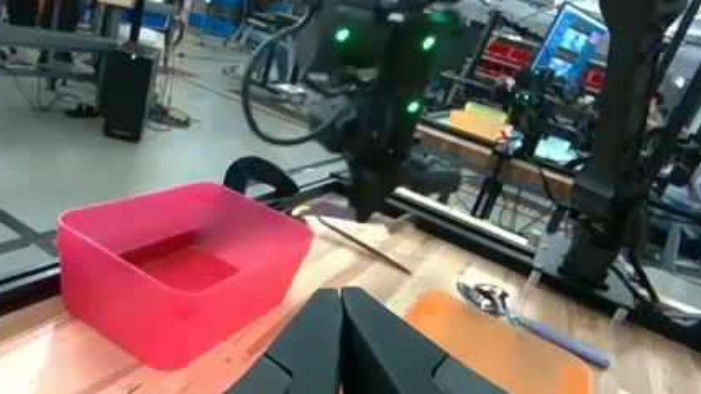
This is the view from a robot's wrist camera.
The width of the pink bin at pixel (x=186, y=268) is 18.2 centimeters.
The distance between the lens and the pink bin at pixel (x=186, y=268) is 47.5 centimeters.
